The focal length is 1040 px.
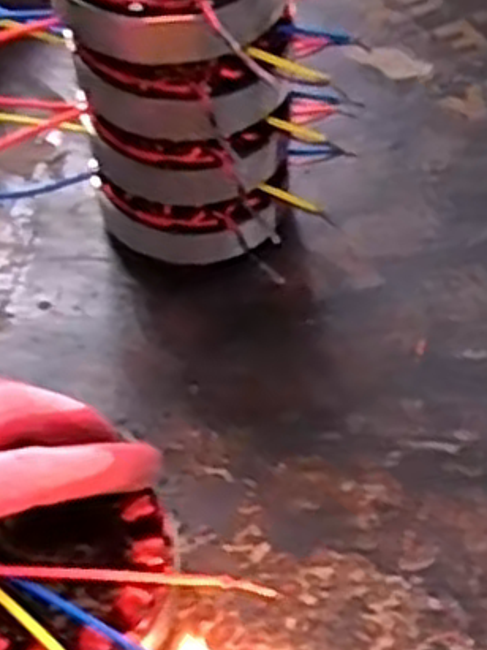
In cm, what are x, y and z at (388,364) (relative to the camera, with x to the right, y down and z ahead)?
(6.3, 1.7, 44.4)

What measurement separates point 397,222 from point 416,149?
0.049m

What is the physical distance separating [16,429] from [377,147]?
0.793 feet

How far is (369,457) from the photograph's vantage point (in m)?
0.418

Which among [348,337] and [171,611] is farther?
[348,337]

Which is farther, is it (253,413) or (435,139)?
(435,139)

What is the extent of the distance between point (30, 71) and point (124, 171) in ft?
0.470

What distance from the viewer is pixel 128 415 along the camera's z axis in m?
0.431

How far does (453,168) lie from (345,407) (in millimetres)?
150

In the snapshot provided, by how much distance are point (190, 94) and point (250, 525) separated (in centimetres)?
16.5

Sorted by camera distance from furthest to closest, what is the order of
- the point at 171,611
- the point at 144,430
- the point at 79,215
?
the point at 79,215, the point at 144,430, the point at 171,611

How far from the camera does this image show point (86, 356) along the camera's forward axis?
451 mm

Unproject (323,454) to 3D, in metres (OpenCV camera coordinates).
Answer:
(0.033, 0.053, 0.419)

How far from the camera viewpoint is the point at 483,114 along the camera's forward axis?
53.1 cm

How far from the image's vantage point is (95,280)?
1.556 ft

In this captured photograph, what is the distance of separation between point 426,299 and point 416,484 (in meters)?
0.093

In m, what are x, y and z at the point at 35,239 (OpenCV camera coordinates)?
(-0.094, -0.039, 0.485)

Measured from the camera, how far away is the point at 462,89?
0.541 m

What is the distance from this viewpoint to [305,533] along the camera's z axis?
0.400 meters

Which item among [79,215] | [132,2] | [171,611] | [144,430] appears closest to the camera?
[132,2]

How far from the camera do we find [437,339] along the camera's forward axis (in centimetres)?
45.1

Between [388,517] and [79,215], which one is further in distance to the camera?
[79,215]

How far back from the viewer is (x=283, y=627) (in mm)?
381
